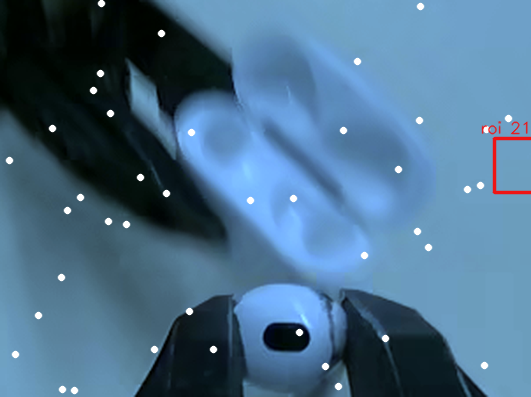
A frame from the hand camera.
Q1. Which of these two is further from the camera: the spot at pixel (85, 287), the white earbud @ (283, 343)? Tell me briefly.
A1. Looks like the spot at pixel (85, 287).

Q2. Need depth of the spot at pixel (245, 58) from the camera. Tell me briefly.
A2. 5.8 inches.

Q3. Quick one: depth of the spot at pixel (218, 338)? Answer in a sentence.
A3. It's 3.2 inches away.

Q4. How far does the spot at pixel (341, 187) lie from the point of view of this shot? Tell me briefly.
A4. Around 5.3 inches.

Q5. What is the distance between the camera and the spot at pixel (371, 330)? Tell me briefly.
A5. Around 3.3 inches.

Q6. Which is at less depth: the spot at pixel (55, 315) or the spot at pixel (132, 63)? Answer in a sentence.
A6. The nearer one is the spot at pixel (132, 63).

